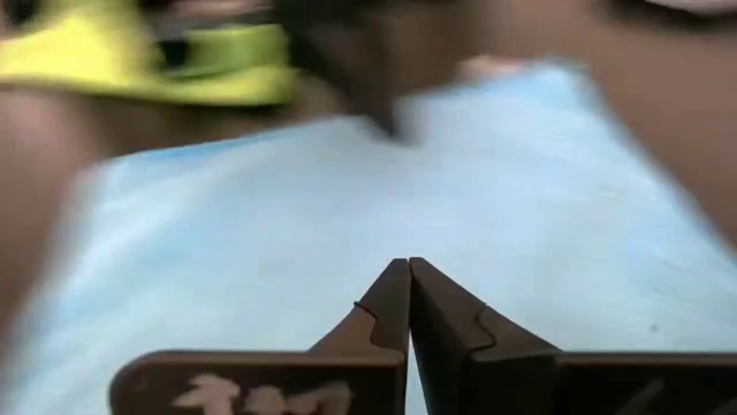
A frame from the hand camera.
- Compared with the spot at (442, 225), is the spot at (1, 130) closer to the camera? Yes or no?
= no
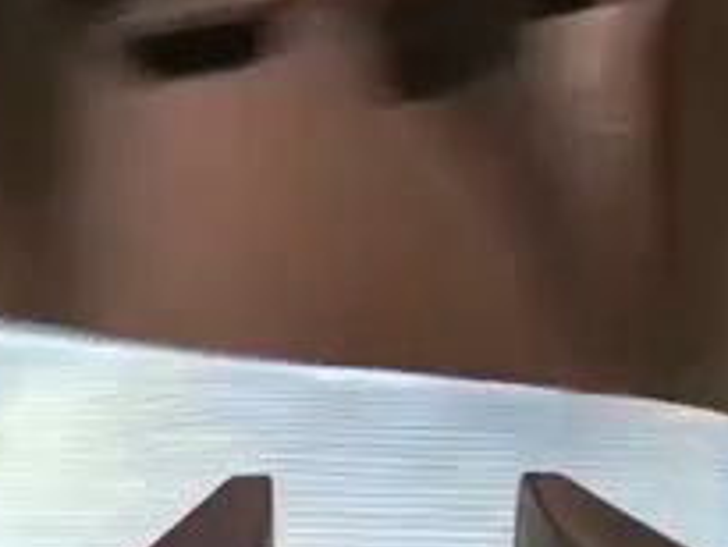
- Compared with the spot at (229, 179), is the spot at (530, 509) closer to the camera? Yes or no?
= yes
